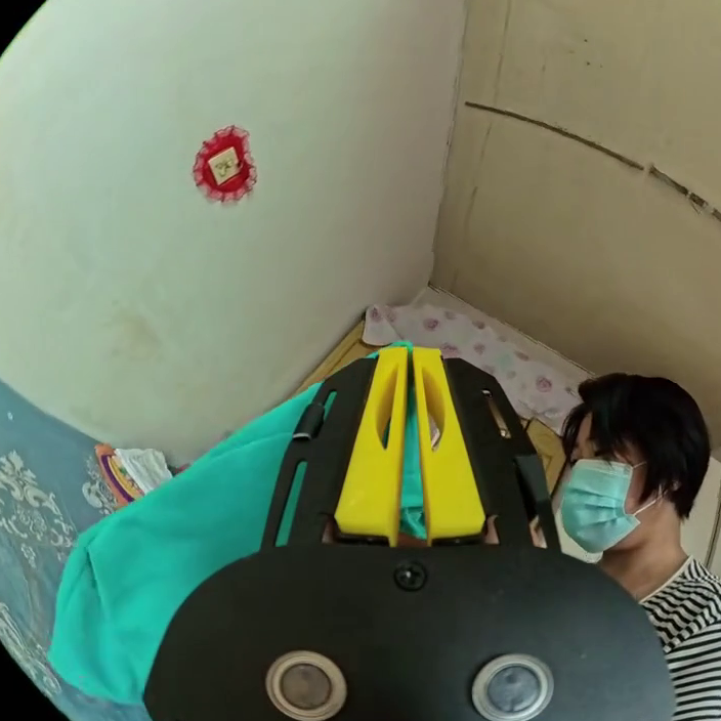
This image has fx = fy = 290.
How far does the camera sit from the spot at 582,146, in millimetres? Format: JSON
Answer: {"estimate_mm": 1077}
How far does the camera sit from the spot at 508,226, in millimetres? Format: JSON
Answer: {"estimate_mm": 1885}
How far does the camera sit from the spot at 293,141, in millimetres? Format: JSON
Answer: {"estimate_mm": 1163}
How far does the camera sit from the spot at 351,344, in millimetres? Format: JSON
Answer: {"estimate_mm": 2513}
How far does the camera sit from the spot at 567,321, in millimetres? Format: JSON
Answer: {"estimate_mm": 2041}
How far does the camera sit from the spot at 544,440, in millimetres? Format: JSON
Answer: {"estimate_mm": 1869}
